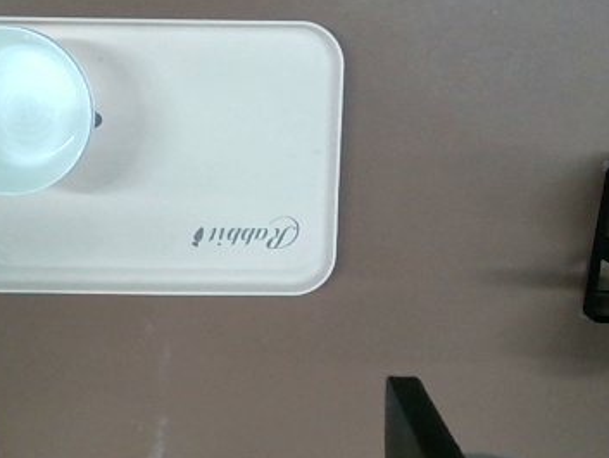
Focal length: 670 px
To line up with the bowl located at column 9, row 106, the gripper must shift left.
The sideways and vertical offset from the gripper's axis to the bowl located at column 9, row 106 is 161mm to the left and 56mm up.
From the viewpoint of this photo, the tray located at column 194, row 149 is 532mm away.
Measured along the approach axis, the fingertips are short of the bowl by 352mm.
